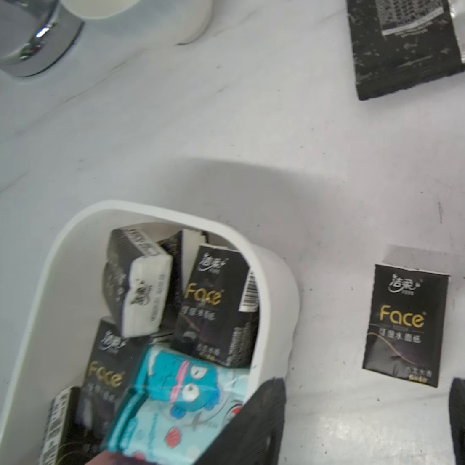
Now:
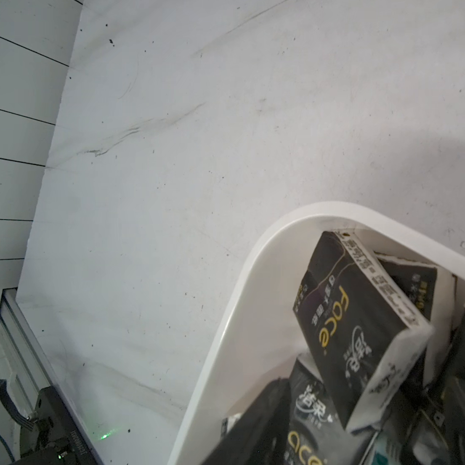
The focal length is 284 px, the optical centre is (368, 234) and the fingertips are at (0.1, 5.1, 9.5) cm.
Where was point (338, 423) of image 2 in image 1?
[128, 343]
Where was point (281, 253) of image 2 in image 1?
[78, 248]
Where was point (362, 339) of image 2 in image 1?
[124, 274]
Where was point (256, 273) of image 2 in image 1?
[57, 264]
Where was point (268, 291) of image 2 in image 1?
[73, 281]
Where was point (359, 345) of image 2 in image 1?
[118, 275]
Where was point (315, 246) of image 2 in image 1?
[108, 242]
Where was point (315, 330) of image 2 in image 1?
[108, 291]
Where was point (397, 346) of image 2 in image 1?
[139, 268]
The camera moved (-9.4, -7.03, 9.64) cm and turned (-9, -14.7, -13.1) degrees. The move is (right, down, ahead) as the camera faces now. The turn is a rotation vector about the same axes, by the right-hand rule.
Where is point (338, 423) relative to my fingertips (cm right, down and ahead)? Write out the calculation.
Match in image 1: (128, 343)
Lens distortion: small
With the camera's turn undone = (128, 343) rotated by (9, 14.7, 13.1) degrees = (227, 243)
Disparity in y = 243 - 423 = -180 px
Pixels from centre = 243 - 234 = 9 px
Depth = (focal length × move down - pixels from centre × move ahead) / disparity = (284 × (-7.03) - 9 × 9.64) / (-180) = (-1996.52 - 86.76) / (-180) = -2083.28 / (-180) = 11.6 cm
Right of the camera ≈ -1.2 cm
Down from the camera ≈ 7.2 cm
Offset = (right, down, depth) - fingertips = (-1.2, 7.2, 11.6) - (0.1, 5.1, 9.5) = (-1.3, 2.1, 2.1) cm
Would the fingertips close on that exact spot? no
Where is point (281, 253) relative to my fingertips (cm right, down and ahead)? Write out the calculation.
Match in image 1: (78, 248)
Lens distortion: small
With the camera's turn undone = (78, 248) rotated by (9, 14.7, 13.1) degrees = (202, 157)
Disparity in y = 157 - 253 = -96 px
Pixels from centre = 157 - 234 = -77 px
Depth = (focal length × move down - pixels from centre × move ahead) / disparity = (284 × (-7.03) - (-77) × 9.64) / (-96) = (-1996.52 - (-742.28)) / (-96) = -1254.24 / (-96) = 13.1 cm
Right of the camera = (x - centre x) × depth / focal length = (281 - 368) × 13.1 / 284 = -4.0 cm
Down from the camera = (y - centre y) × depth / focal length = (253 - 234) × 13.1 / 284 = 0.9 cm
Offset = (right, down, depth) - fingertips = (-4.0, 0.9, 13.1) - (0.1, 5.1, 9.5) = (-4.1, -4.2, 3.6) cm
Would the fingertips close on that exact spot? no
